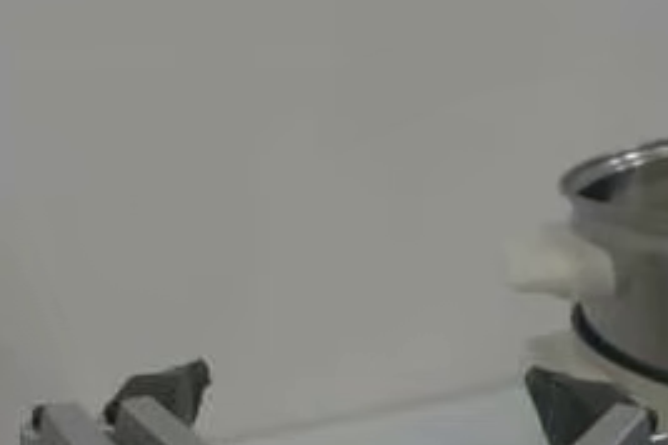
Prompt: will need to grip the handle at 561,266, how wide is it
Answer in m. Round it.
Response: about 0.05 m

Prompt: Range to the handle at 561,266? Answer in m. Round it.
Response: about 0.38 m

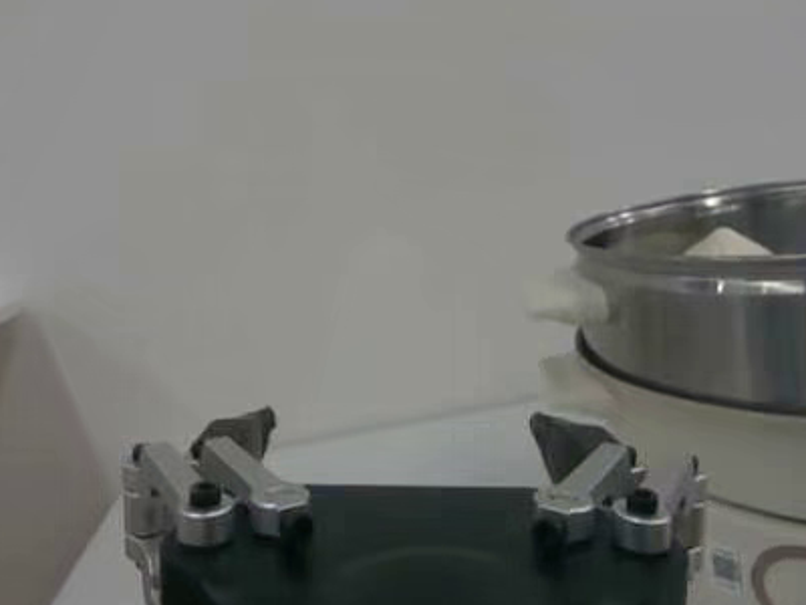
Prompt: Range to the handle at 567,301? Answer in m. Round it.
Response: about 0.39 m

